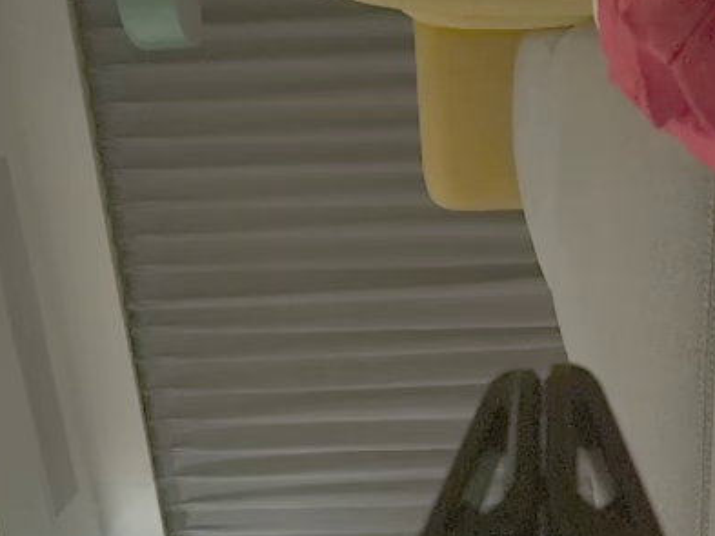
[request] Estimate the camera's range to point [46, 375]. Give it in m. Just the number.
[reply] 4.19
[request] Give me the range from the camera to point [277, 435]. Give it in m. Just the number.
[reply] 4.32
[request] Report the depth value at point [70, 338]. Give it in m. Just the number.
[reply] 4.29
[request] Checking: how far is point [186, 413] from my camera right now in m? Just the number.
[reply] 4.36
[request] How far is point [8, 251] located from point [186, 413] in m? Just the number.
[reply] 1.04
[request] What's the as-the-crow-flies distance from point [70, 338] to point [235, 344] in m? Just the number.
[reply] 0.72
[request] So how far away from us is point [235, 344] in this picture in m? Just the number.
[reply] 4.24
